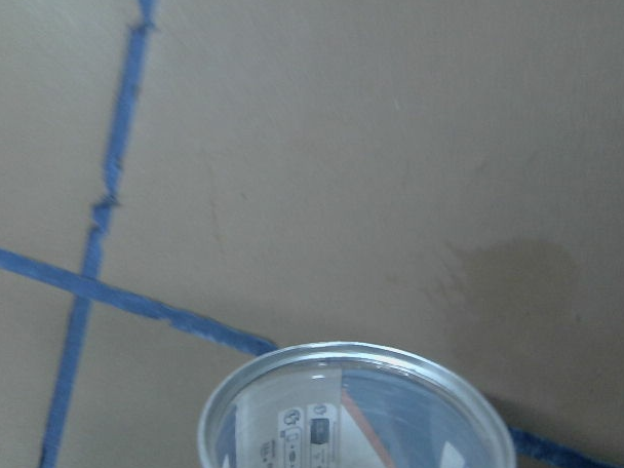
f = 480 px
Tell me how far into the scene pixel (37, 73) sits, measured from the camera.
227 mm
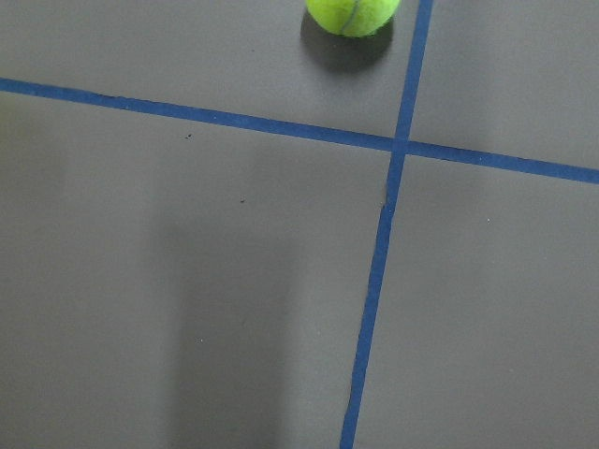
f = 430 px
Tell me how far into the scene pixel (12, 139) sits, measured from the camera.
343 mm
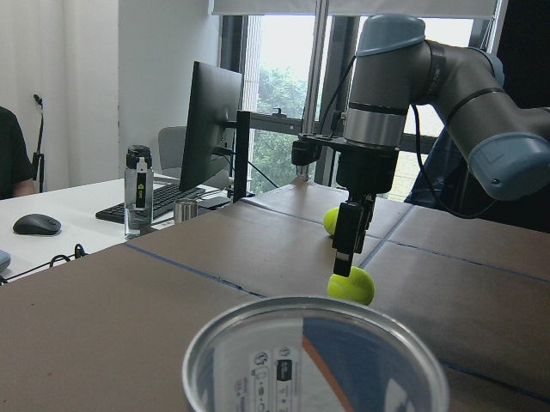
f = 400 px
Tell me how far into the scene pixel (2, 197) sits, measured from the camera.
1368 mm
